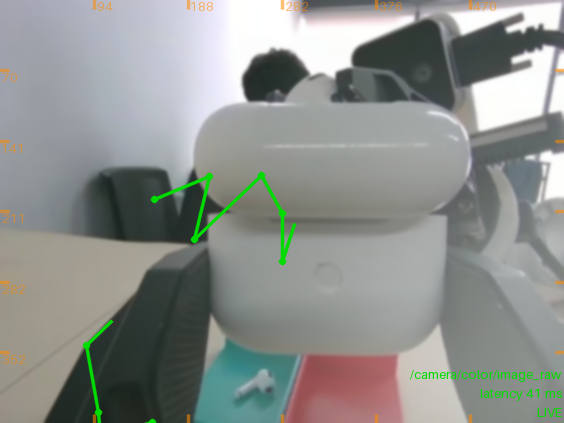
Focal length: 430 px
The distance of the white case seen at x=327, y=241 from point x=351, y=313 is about 1.5 cm.
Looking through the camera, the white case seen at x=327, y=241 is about 8.7 cm away.
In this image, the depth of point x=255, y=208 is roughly 8.3 cm.
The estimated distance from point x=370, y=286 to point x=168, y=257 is 4.2 cm.
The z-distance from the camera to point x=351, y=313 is 8.5 cm.
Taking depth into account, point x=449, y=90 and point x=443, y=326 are 11.6 cm apart.
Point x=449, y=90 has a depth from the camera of 17.2 cm.
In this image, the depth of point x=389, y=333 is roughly 8.4 cm.
